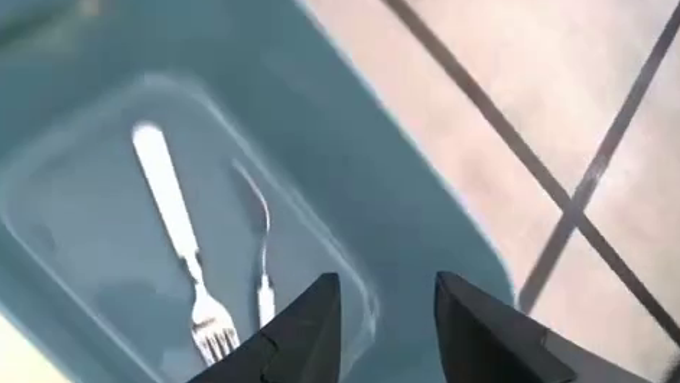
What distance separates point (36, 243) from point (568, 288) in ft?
5.506

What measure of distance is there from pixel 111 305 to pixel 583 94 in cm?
199.5

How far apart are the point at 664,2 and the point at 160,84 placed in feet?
9.057

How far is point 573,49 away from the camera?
190.1cm

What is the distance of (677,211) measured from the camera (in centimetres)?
197.4

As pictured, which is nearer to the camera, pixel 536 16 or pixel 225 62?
pixel 225 62

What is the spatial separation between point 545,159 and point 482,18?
55.9 centimetres

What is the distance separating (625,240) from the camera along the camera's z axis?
5.875 ft

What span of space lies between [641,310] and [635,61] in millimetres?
1097

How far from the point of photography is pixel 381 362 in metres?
0.306

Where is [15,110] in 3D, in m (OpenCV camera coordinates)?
(-0.164, -0.041, 0.240)

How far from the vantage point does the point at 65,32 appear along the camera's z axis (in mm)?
225

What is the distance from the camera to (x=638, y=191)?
189.0cm

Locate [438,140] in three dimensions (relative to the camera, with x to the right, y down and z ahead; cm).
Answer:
(31.2, -15.9, 149.5)

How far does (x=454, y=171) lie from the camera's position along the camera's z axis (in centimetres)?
149.6

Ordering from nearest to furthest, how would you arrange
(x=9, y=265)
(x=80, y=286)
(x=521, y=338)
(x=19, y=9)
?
1. (x=521, y=338)
2. (x=19, y=9)
3. (x=9, y=265)
4. (x=80, y=286)

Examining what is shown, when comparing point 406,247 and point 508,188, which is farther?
point 508,188

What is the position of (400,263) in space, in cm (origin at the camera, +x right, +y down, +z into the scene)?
(3.9, 4.6, 29.9)

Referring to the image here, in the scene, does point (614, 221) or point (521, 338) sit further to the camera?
point (614, 221)

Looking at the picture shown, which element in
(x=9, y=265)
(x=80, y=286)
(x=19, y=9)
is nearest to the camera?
(x=19, y=9)

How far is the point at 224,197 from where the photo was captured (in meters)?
0.308

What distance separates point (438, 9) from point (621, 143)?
3.165ft

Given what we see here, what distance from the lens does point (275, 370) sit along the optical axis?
2.42 inches
